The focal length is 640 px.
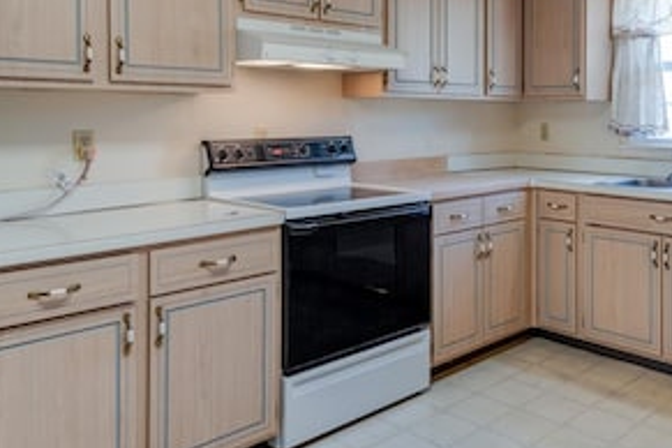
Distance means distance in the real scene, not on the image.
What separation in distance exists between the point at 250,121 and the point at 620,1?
88.2 inches

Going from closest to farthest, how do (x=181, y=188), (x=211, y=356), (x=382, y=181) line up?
1. (x=211, y=356)
2. (x=181, y=188)
3. (x=382, y=181)

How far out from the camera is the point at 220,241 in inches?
96.0

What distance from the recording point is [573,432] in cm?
262

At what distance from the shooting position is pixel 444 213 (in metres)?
3.13

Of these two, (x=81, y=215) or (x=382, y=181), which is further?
(x=382, y=181)

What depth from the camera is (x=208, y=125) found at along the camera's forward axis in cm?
300

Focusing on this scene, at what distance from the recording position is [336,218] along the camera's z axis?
2.68 meters

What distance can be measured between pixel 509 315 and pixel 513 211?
0.57 meters

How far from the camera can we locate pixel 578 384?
305 cm

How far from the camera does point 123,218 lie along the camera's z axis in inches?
100

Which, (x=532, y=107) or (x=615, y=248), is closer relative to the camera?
(x=615, y=248)

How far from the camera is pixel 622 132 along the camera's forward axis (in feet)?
11.6

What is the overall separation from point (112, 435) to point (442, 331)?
151 cm

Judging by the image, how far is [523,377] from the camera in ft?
10.4

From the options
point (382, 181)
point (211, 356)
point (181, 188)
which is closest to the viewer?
point (211, 356)

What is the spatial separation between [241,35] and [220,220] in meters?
0.80

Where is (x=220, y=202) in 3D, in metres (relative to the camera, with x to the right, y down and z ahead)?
(-0.46, -0.11, 2.87)

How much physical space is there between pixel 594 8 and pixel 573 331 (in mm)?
1898

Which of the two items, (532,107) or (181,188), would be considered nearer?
(181,188)

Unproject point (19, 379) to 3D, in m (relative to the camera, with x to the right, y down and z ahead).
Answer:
(-0.85, 0.41, 2.11)

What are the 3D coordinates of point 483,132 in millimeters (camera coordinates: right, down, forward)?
(994, -611, 4144)

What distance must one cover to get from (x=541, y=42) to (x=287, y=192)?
1.87m
